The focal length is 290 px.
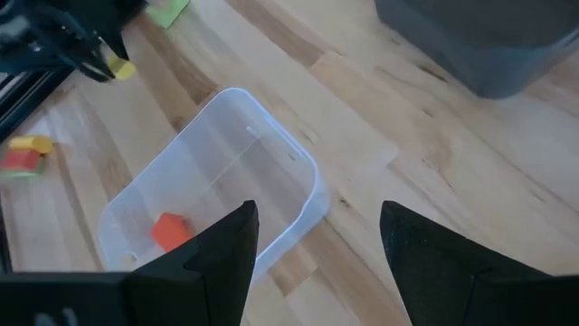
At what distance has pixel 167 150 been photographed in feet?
0.92

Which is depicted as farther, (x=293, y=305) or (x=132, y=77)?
(x=132, y=77)

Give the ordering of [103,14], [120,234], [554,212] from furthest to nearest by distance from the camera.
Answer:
[103,14] > [120,234] > [554,212]

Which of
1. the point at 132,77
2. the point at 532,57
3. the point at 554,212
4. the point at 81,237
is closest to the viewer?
the point at 532,57

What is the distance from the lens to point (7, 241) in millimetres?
449

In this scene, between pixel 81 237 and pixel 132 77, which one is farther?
pixel 132 77

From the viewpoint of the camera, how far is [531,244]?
0.22 metres

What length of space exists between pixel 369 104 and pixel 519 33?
15.0cm

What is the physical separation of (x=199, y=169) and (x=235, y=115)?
9.6 centimetres

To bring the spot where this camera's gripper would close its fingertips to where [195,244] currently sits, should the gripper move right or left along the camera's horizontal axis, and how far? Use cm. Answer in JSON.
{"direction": "left", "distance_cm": 3.4}

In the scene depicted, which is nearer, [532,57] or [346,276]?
[532,57]

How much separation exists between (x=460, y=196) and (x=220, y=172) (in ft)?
0.82

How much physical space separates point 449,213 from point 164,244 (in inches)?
10.88

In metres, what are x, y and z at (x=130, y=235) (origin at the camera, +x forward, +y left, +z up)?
(0.300, 0.168, -0.072)

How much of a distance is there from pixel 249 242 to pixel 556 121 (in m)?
0.29

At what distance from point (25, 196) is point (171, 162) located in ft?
1.18

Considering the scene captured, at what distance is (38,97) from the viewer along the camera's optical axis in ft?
1.75

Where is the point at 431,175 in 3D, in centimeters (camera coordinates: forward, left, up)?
(26.5, -12.5, -0.9)

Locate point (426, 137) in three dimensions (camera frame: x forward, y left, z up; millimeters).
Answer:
(276, -126, 27)

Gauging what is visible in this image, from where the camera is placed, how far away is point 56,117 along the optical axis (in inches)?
20.01

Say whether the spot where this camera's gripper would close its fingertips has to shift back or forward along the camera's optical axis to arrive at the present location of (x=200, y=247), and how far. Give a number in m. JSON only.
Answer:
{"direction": "back", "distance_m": 0.040}

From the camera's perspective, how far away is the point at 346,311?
0.25m

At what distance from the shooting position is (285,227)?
0.30 metres

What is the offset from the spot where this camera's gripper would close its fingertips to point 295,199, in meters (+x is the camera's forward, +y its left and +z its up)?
(0.195, 0.008, -0.017)

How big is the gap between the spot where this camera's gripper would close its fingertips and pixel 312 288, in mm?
188

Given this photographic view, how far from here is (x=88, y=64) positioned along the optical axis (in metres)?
0.35

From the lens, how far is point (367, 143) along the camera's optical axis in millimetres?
295
